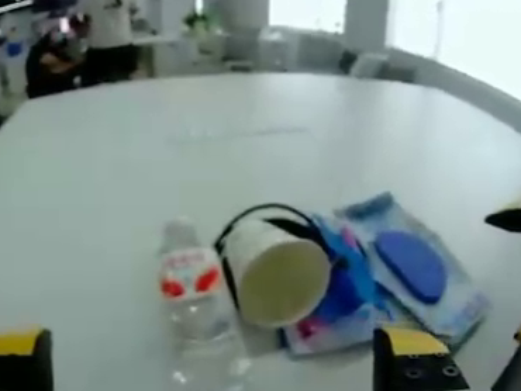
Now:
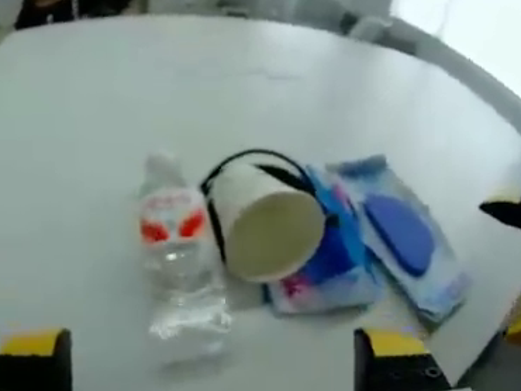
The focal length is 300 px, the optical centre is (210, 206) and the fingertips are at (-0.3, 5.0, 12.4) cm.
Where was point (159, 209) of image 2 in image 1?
[177, 268]
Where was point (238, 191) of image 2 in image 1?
[247, 246]
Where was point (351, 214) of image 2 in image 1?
[360, 254]
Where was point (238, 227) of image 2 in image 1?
[248, 278]
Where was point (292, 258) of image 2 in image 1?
[302, 302]
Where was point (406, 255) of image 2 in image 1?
[418, 285]
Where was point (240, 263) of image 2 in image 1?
[253, 311]
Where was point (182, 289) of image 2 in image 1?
[200, 338]
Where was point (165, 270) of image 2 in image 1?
[183, 322]
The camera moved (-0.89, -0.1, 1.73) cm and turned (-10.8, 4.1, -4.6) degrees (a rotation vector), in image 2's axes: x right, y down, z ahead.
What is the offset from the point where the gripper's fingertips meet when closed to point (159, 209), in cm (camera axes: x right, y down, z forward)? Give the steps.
Match in image 1: (177, 268)
Lens distortion: small
With the camera's turn undone = (177, 268) rotated by (10.8, -4.1, 4.6) degrees = (153, 207)
Shift in x = 153 - 159 = -6 px, too small to triangulate
Depth by eye ≈ 20.4 cm
Right of the camera = (x - centre x) · depth / focal length = (159 - 210) · 20.4 / 300 = -3.5 cm
Down from the camera = (y - centre y) · depth / focal length = (209 - 206) · 20.4 / 300 = 0.2 cm
From the fingertips = (right, down, depth) - fingertips = (-3.5, 0.2, 20.4) - (-0.3, 5.0, 12.4) = (-3.2, -4.8, 8.0) cm
Would closing now pinch that exact spot? no
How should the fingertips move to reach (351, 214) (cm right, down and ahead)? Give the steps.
Match in image 1: (360, 254)
Lens distortion: too large to triangulate
Depth by eye ≈ 27.5 cm
Right of the camera ≈ 14.0 cm
Down from the camera ≈ 0.8 cm
From the fingertips = (right, down, depth) - fingertips = (14.0, 0.8, 27.5) - (-0.3, 5.0, 12.4) = (14.3, -4.2, 15.1) cm
Would closing now pinch that exact spot? no
